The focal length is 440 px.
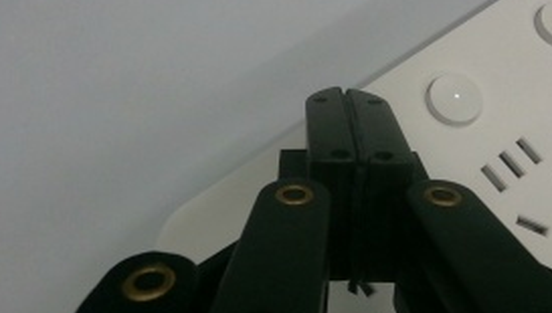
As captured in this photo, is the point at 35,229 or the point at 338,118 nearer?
the point at 338,118

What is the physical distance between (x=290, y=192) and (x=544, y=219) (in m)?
0.07

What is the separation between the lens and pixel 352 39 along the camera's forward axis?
0.16m

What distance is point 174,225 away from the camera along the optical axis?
4.23 inches

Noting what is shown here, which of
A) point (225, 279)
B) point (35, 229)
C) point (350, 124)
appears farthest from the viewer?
point (35, 229)

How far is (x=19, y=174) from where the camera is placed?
0.15 metres

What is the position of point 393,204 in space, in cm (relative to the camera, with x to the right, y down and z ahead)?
(2.2, 0.9, 8.1)

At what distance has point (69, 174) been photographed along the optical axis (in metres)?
0.15

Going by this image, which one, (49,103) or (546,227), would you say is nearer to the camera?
(546,227)

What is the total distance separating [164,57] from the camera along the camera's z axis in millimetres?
160

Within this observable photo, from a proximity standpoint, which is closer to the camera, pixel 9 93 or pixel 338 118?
pixel 338 118

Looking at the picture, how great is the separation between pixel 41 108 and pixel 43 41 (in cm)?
2.7

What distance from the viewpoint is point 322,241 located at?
65mm

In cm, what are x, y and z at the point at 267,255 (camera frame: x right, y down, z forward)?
(-0.1, 1.4, 6.3)

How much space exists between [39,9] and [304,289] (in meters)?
0.16

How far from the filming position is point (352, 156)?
0.08 m

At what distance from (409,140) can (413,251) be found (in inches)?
1.73

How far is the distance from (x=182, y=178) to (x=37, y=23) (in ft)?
0.28

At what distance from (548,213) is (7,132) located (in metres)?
0.17

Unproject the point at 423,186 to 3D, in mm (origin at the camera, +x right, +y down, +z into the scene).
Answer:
(27, 5, 77)

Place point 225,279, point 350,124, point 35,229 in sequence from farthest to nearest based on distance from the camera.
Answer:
point 35,229, point 350,124, point 225,279

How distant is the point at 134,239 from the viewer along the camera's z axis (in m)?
0.14

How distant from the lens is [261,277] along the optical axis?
59mm
